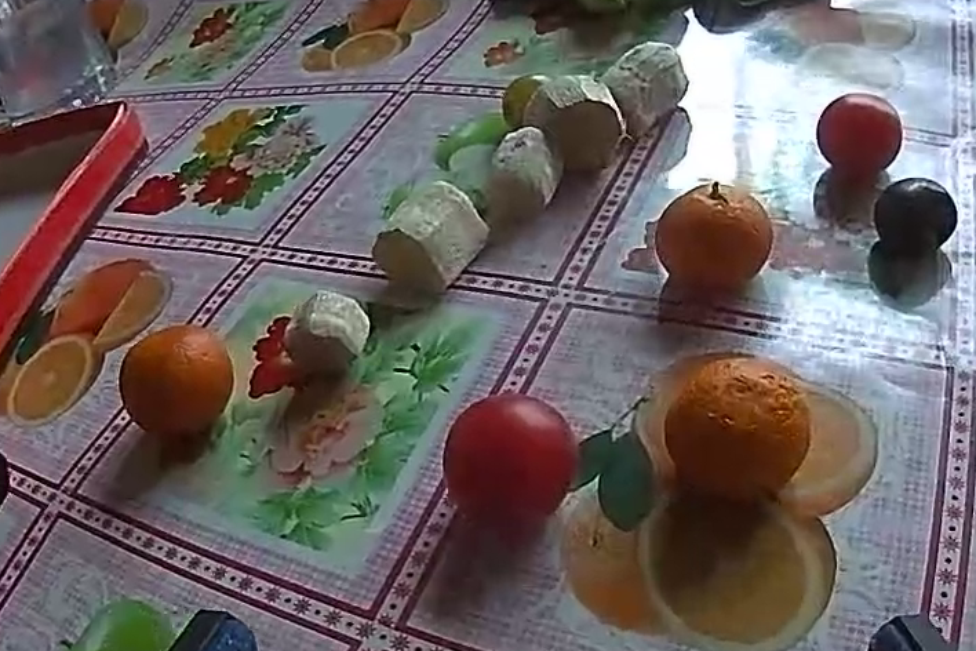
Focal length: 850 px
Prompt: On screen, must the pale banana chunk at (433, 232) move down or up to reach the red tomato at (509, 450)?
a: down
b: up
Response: a

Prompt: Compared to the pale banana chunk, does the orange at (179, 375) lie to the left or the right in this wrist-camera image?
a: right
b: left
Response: b

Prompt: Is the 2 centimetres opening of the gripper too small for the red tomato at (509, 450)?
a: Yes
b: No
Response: a

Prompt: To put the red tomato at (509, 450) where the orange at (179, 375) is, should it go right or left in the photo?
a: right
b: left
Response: b

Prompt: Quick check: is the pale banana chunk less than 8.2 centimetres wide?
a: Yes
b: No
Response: a

